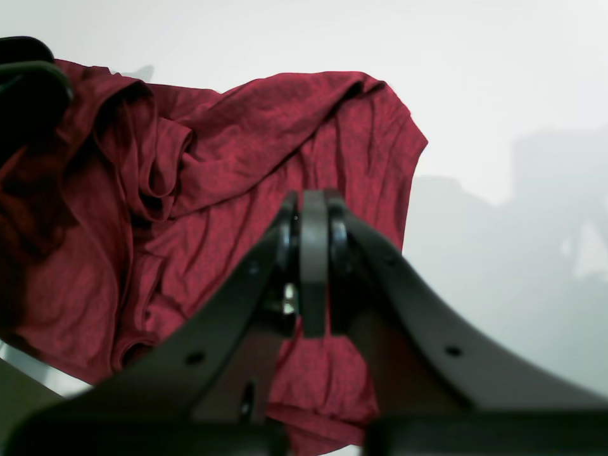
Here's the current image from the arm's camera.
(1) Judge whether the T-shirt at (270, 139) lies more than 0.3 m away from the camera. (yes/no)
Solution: no
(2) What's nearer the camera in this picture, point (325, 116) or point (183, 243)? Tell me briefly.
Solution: Point (325, 116), it seems.
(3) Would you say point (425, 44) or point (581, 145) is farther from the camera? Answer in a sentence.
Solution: That would be point (425, 44).
